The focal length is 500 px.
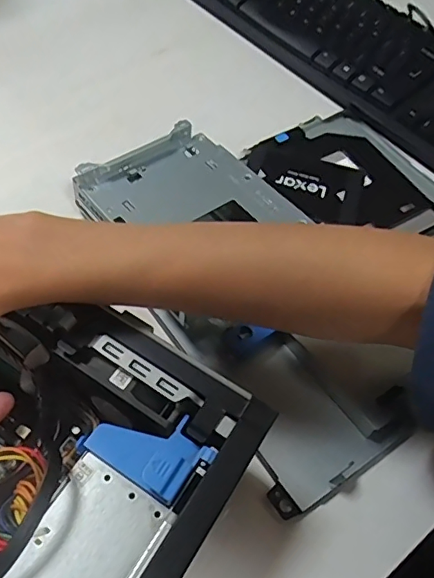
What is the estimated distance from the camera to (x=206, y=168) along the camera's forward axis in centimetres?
42.7

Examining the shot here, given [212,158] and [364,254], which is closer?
[364,254]

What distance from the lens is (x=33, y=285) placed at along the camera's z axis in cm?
24.7

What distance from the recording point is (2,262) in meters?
0.242

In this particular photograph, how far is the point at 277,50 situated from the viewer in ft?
1.875

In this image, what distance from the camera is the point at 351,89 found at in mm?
536

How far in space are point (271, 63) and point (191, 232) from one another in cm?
39.1

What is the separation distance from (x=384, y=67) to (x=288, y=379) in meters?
0.357

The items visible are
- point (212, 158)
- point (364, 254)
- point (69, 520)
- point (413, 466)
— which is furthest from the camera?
point (212, 158)

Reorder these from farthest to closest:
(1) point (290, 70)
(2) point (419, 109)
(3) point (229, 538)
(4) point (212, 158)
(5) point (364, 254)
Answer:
(1) point (290, 70), (2) point (419, 109), (4) point (212, 158), (3) point (229, 538), (5) point (364, 254)

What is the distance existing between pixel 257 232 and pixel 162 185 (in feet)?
0.545

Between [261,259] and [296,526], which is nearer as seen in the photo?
[261,259]

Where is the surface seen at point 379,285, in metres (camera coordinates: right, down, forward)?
(0.079, -0.001, 0.259)

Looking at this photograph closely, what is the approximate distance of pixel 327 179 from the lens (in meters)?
0.447

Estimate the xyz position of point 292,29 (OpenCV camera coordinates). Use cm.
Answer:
(7.9, -27.8, 57.6)

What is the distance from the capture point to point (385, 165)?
0.476 m

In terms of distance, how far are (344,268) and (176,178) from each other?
0.656ft

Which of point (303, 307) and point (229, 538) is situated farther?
point (229, 538)

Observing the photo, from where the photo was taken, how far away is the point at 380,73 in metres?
0.542

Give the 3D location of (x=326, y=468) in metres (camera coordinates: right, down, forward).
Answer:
(0.072, 0.121, 0.343)

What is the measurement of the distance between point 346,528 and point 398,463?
5.7 cm

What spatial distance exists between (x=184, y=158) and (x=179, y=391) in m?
0.236

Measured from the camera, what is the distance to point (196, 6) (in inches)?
24.11
